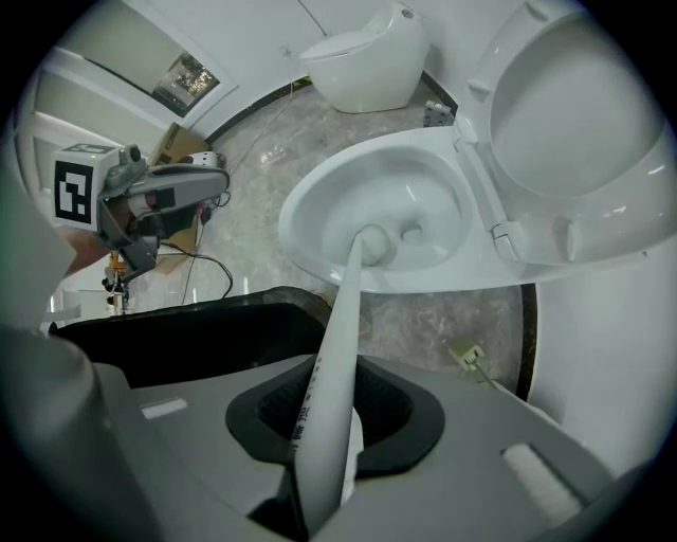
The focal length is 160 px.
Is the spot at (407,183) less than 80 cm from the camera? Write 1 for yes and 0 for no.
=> 1
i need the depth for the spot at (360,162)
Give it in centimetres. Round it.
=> 33 cm
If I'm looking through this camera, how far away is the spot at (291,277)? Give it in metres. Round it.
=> 0.80 m
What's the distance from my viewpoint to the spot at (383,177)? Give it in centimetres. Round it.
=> 40 cm
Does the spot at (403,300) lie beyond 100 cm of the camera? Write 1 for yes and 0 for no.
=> 0
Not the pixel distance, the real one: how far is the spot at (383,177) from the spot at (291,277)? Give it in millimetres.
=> 614 mm
